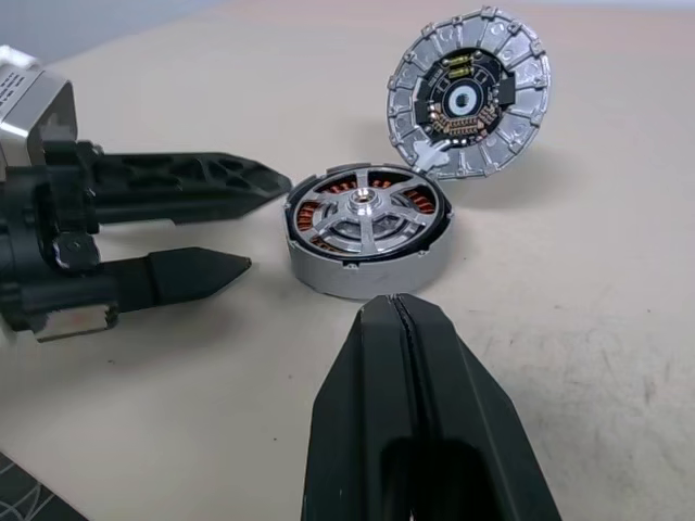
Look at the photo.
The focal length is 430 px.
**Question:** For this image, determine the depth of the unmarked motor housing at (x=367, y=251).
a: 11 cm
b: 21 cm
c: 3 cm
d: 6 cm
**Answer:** b: 21 cm

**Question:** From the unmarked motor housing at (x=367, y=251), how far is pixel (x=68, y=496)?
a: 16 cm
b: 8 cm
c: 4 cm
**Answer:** a: 16 cm

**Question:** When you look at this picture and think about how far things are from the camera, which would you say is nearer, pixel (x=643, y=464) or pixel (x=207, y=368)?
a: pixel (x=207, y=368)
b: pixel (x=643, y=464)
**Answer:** b: pixel (x=643, y=464)

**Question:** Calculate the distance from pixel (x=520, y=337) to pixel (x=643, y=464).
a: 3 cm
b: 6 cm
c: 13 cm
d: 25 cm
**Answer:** b: 6 cm

